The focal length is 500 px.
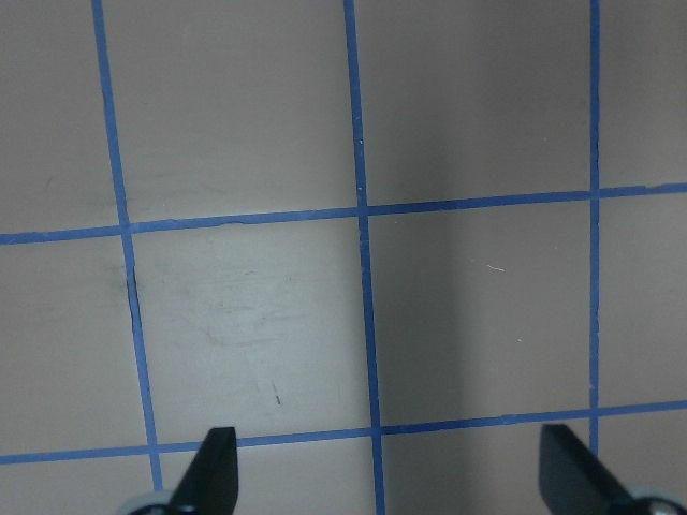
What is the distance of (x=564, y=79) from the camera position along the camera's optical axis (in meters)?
0.499

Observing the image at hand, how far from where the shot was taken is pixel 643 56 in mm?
499

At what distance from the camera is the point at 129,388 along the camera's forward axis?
20.71 inches

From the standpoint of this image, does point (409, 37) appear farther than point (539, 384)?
No

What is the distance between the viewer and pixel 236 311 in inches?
20.45

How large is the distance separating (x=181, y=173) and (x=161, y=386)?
225mm

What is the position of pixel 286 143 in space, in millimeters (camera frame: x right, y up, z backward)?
(-60, 116, -498)

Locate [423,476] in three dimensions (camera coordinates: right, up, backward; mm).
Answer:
(85, -241, -551)

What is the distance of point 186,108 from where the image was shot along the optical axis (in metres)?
0.490

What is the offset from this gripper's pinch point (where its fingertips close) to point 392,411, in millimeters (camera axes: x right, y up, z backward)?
(37, -108, -380)

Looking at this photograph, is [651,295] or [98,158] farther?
[651,295]

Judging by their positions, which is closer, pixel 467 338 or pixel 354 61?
pixel 354 61

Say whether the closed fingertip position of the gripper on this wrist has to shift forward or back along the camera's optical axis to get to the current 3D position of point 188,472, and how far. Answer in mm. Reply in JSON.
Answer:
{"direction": "back", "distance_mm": 41}

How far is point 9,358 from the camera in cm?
51.7

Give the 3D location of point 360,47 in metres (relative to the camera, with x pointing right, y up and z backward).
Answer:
(0.013, 0.208, -0.488)

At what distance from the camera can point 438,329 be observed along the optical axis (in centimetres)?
53.0

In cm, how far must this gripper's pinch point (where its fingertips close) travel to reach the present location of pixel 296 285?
36.5

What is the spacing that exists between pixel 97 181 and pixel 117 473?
31.3 cm

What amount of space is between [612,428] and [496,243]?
25.0cm

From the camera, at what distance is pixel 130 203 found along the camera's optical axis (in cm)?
50.0

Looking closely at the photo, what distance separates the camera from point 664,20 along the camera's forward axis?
495 mm

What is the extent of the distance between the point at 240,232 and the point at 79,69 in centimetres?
21.9

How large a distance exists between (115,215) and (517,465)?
19.96 inches

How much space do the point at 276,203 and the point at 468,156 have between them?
0.201 m

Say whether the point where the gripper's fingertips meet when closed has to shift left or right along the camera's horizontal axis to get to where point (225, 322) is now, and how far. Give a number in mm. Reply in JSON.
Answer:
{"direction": "left", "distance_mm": 138}
